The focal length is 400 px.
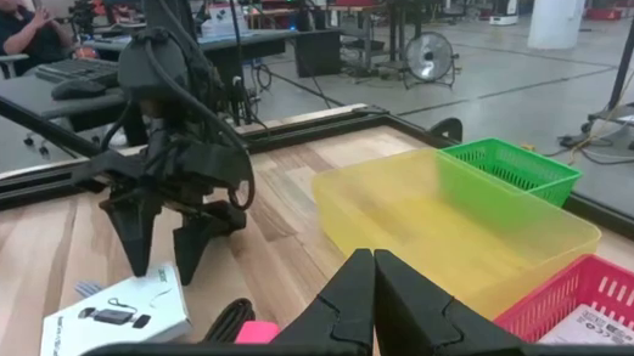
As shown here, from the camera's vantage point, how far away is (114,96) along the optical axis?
0.97 metres

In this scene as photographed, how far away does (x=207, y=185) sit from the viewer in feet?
1.41

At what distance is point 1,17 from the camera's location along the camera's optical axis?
3031mm

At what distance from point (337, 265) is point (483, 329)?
37.7cm

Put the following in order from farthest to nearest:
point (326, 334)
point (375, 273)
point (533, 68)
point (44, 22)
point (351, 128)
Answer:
point (533, 68) → point (44, 22) → point (351, 128) → point (375, 273) → point (326, 334)

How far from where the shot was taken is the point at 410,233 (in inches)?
18.56

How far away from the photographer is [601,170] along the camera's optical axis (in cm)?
234.6

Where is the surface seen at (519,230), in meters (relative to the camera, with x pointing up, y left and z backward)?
(-0.057, -0.221, -0.418)

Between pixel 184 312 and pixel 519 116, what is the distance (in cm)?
342.7

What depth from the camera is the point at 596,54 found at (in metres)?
3.97

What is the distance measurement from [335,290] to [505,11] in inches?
201.30

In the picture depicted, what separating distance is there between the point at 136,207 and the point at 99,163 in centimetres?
5.2

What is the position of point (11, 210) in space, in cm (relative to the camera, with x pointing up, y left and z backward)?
(-5.0, 46.1, -61.2)

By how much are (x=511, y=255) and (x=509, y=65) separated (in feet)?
14.72

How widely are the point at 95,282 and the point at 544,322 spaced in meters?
0.44

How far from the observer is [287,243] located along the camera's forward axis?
1.556 feet

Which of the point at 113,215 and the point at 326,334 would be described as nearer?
the point at 326,334

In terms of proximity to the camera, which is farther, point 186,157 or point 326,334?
point 186,157

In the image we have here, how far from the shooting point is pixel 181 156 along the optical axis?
399 mm

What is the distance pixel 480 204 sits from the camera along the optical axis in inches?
18.44

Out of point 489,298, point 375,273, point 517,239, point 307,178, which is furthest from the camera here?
point 307,178

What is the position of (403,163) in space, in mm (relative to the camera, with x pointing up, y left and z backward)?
(19, -116, -527)

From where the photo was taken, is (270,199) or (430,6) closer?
(270,199)
